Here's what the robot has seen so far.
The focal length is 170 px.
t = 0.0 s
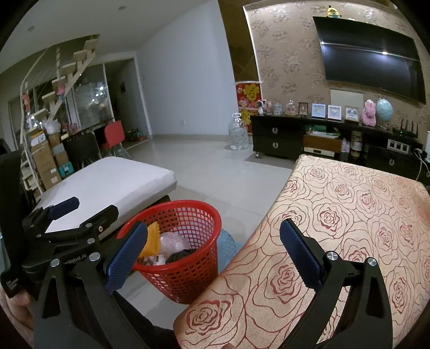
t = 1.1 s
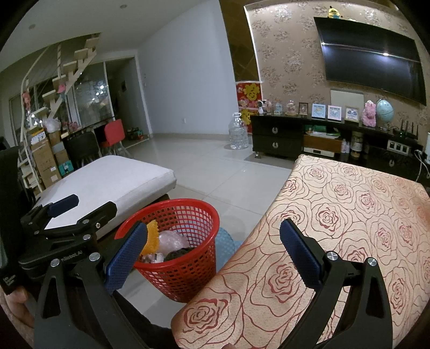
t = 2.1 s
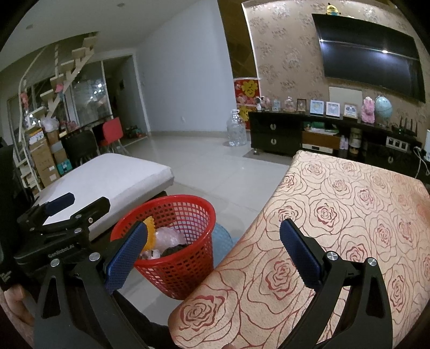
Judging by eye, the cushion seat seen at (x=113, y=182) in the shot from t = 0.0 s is 60.4 cm from the camera.
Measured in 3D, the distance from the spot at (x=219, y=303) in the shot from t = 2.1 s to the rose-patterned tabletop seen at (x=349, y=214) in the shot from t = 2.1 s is 34.0 cm.
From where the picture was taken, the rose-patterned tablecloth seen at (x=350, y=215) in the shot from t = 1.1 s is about 29.7 cm away.
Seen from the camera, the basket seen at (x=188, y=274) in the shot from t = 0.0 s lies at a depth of 22.5 cm.
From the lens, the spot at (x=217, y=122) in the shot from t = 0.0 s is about 231.4 cm away.
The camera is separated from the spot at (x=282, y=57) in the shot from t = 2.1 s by 130.4 cm.
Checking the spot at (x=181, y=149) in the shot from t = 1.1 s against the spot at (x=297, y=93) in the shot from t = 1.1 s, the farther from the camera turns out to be the spot at (x=181, y=149) in the shot from t = 1.1 s.
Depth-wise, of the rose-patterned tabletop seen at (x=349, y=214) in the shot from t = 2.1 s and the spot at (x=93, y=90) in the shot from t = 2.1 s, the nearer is the rose-patterned tabletop seen at (x=349, y=214) in the shot from t = 2.1 s.
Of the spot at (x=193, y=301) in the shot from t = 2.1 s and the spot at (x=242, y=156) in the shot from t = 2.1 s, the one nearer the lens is the spot at (x=193, y=301) in the shot from t = 2.1 s.
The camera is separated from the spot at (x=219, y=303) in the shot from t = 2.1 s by 19.9 cm.
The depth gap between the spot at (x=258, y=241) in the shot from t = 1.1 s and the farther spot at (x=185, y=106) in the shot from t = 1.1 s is 226.2 cm.
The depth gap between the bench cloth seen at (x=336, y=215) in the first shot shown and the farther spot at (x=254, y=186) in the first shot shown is 89.6 cm.
